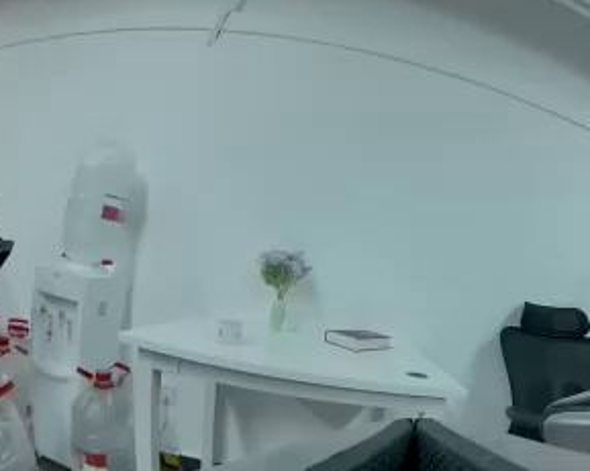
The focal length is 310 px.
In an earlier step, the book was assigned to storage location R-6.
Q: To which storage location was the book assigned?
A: Location R-6.
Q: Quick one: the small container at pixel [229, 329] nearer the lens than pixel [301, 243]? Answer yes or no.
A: Yes.
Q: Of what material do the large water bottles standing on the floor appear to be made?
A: They appear to be made of clear plastic.
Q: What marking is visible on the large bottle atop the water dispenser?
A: The bottle bears a label that is partly red.
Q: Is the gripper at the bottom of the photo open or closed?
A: It appears closed.
